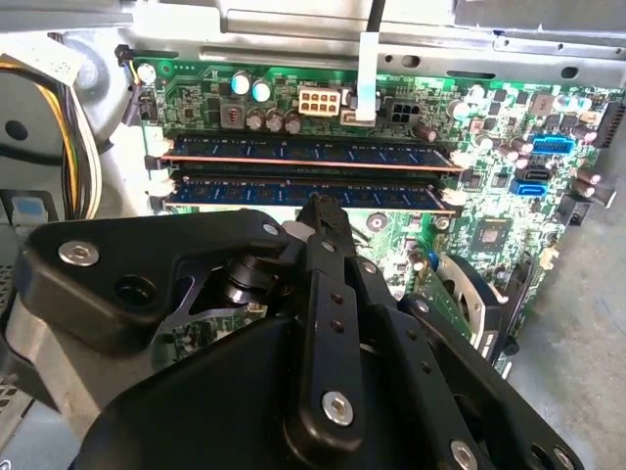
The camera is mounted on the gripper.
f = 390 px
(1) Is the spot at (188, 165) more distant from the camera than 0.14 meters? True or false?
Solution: true
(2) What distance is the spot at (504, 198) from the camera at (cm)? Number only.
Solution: 22.3
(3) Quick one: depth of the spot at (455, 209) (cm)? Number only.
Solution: 20.1
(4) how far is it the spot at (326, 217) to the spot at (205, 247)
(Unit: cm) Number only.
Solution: 5.8
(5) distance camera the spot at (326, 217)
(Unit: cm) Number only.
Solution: 13.8
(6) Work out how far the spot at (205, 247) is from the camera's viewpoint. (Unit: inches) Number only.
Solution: 3.5
